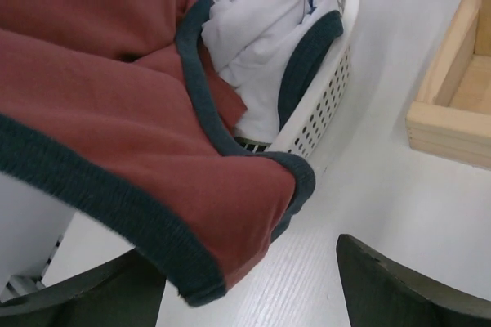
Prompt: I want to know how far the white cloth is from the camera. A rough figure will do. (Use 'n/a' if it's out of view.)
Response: 23 cm

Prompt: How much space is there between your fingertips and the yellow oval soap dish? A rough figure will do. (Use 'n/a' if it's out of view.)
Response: n/a

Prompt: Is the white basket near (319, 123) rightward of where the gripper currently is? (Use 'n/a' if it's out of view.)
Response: Yes

